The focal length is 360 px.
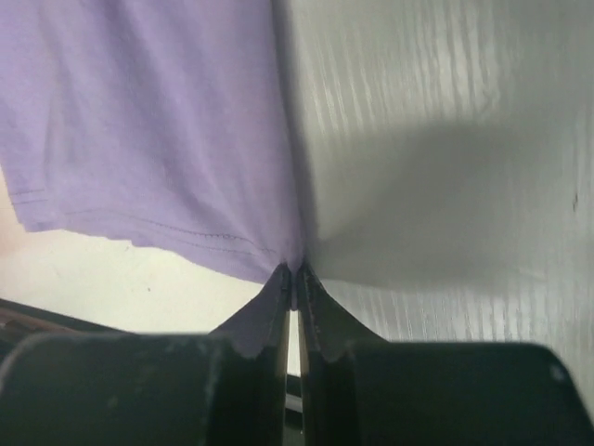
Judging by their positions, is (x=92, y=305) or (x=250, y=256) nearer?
(x=250, y=256)

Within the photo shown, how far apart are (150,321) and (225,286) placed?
3.32 inches

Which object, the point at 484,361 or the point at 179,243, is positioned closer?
the point at 484,361

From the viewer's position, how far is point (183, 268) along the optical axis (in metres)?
0.21

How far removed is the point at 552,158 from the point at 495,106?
2.3cm

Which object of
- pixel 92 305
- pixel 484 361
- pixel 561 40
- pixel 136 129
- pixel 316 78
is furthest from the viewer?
pixel 92 305

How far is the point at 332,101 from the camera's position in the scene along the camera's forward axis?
0.13 m

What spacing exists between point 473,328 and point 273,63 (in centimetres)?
12.3

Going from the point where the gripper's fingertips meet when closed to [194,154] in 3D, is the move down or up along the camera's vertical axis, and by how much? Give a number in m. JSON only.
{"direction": "up", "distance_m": 0.047}

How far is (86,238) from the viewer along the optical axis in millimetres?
241

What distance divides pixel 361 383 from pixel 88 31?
0.18 m

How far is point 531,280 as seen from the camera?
0.403 feet

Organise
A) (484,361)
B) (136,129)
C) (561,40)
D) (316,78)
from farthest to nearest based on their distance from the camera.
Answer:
(136,129) → (316,78) → (561,40) → (484,361)

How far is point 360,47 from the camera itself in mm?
120

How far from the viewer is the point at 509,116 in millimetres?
109

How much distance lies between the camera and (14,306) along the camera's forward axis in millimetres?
356

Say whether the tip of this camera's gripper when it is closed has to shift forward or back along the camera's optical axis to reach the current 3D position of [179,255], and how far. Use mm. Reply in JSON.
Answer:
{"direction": "forward", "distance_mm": 51}

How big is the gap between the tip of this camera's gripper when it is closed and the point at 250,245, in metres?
0.03

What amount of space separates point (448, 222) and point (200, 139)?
101 millimetres

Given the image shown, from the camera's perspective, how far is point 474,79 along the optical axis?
0.359 ft

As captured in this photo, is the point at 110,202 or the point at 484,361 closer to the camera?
the point at 484,361

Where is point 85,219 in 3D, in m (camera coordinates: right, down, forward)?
(-0.133, -0.003, 0.225)

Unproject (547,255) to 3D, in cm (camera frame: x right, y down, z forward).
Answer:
(8.0, 1.0, 11.8)

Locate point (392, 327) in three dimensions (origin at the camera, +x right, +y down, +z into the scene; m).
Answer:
(0.039, 0.044, 0.155)

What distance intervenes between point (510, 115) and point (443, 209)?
36 millimetres

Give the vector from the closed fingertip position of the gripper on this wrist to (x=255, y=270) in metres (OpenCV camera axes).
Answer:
(-0.019, 0.004, 0.022)

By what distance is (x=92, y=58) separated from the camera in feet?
0.52
